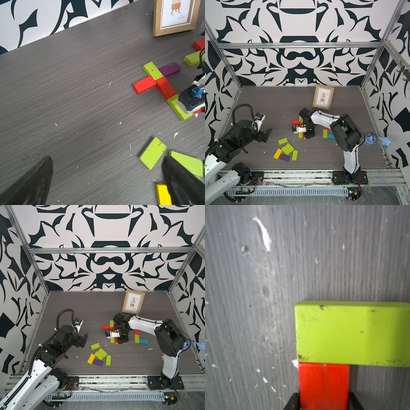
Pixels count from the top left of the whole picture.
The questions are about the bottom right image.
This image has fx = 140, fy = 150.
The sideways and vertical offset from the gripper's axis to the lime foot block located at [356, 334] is 1.4cm right and 5.4cm up.
